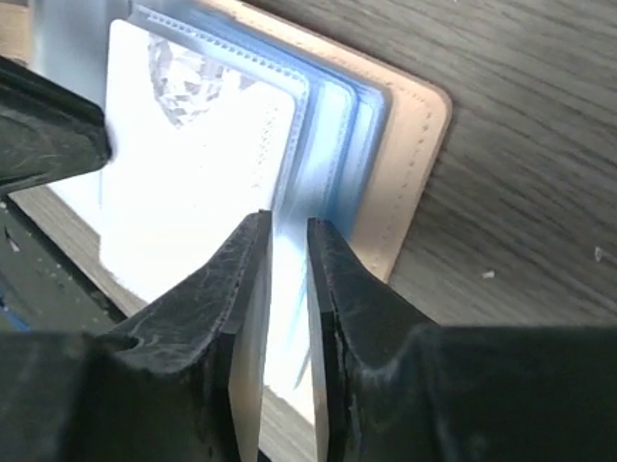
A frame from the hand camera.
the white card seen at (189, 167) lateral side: Left.
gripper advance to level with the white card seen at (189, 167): 0.02 m.
